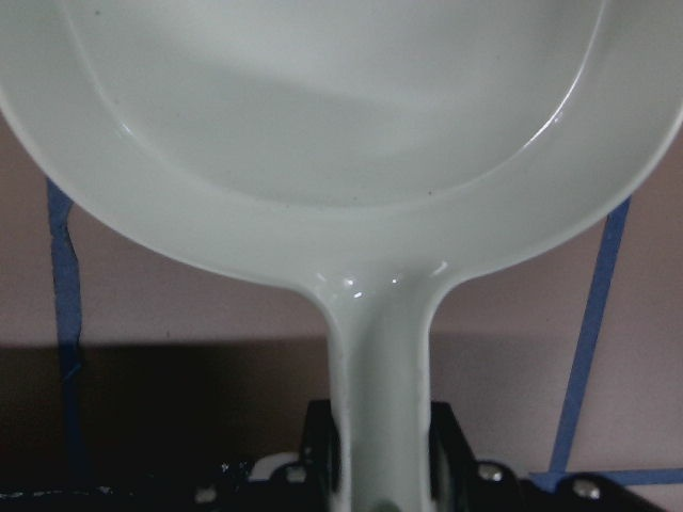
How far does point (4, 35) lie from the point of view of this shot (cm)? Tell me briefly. Point (4, 35) appears at a camera distance of 16.0 centimeters.
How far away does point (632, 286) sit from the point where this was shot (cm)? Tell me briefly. The estimated depth of point (632, 286) from the camera is 24.1 centimeters.
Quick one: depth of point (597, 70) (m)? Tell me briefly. From where the picture was taken, point (597, 70) is about 0.193 meters away.
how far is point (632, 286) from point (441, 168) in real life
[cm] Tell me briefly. Taking depth into account, point (441, 168) and point (632, 286) are 11.7 centimeters apart.
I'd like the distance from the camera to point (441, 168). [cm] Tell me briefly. Point (441, 168) has a depth from the camera of 20.9 centimeters.
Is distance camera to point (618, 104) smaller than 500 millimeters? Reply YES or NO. YES
